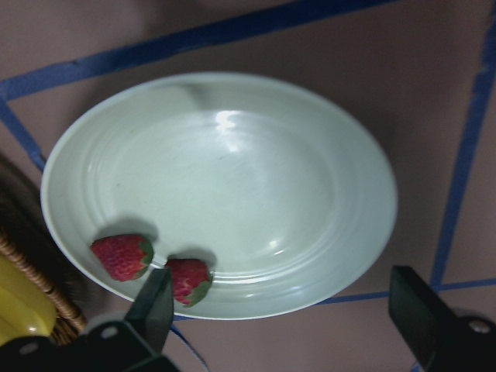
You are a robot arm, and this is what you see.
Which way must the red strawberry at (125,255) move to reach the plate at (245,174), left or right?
right
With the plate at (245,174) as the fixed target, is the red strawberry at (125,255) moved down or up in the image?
up
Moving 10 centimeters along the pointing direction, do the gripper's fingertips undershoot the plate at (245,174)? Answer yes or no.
No.
